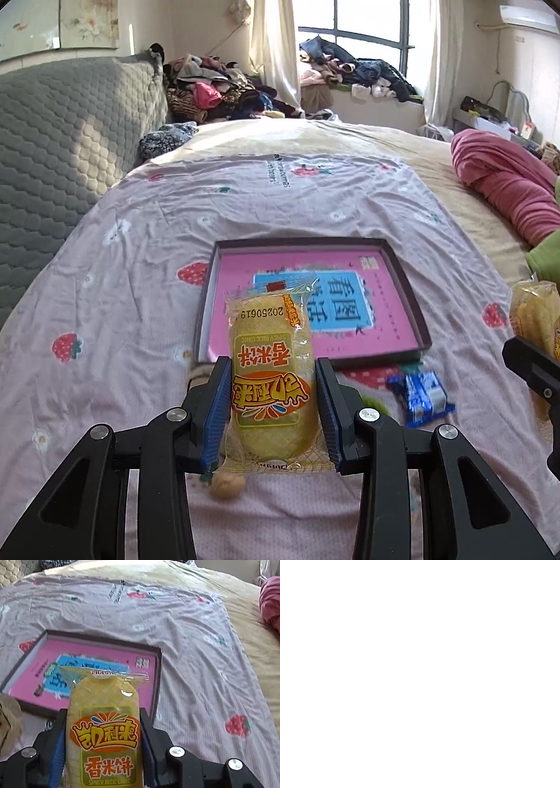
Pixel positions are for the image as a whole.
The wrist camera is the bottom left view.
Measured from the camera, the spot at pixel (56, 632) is 0.482 m away.
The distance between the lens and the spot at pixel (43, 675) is 0.402 m.
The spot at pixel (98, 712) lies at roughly 0.099 m from the camera.
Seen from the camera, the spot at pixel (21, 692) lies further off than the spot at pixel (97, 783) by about 0.274 m.
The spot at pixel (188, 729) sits 0.355 m from the camera.
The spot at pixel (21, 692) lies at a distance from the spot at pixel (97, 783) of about 0.354 m.
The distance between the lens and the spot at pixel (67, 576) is 0.883 m.
